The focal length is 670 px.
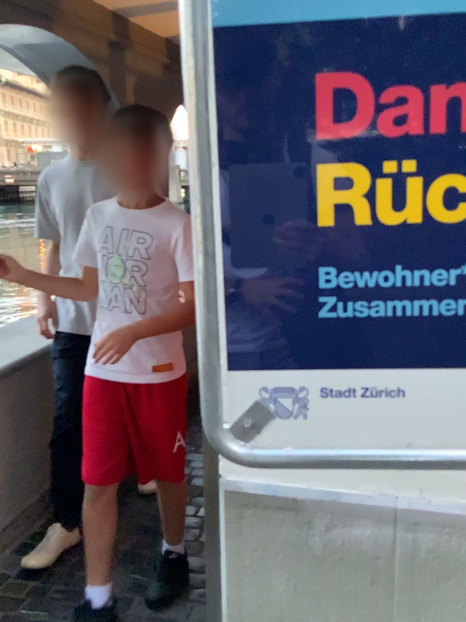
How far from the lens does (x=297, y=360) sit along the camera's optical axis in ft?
2.63

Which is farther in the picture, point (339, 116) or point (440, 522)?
point (440, 522)

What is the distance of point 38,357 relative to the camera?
271 cm

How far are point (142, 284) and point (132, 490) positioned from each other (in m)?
0.78

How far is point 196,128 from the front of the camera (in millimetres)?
762

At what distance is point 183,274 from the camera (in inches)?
82.3

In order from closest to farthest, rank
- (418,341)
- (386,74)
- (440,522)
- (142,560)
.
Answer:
1. (386,74)
2. (418,341)
3. (440,522)
4. (142,560)

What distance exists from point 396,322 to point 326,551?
827mm

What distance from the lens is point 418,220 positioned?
2.46ft

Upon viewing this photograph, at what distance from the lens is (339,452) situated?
0.81 m

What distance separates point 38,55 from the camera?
9.83ft

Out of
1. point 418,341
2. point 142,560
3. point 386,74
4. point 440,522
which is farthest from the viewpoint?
point 142,560

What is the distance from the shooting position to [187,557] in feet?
7.15

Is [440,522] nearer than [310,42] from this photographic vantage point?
No

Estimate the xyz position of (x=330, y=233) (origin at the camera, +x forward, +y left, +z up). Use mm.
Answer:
(765, -111, 89)

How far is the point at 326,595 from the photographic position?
146 centimetres

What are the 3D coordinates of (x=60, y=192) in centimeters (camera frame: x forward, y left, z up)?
(252, 65, 44)

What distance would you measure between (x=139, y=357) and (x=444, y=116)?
142cm

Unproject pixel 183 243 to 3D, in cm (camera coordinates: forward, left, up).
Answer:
(202, 15, 20)

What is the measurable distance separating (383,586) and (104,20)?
9.43 feet

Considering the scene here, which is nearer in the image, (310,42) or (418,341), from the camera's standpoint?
(310,42)

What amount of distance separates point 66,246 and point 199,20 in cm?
185

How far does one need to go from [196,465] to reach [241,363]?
89cm
